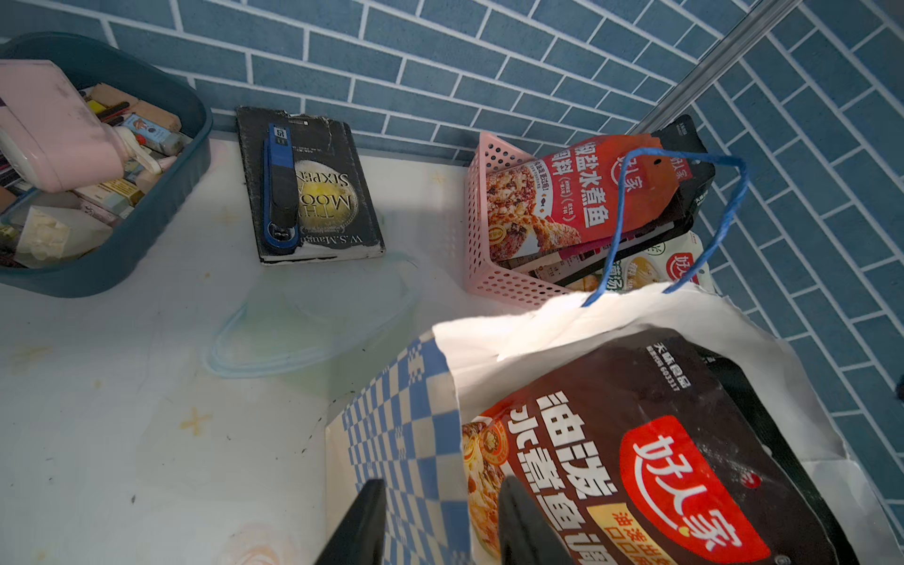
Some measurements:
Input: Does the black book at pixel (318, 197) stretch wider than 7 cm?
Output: yes
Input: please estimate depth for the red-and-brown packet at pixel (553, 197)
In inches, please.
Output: 18 in
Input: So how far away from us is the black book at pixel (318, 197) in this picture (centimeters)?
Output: 41 cm
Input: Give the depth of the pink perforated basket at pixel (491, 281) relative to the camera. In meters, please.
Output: 0.45 m
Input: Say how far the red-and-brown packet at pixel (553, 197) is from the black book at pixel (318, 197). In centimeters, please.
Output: 32 cm
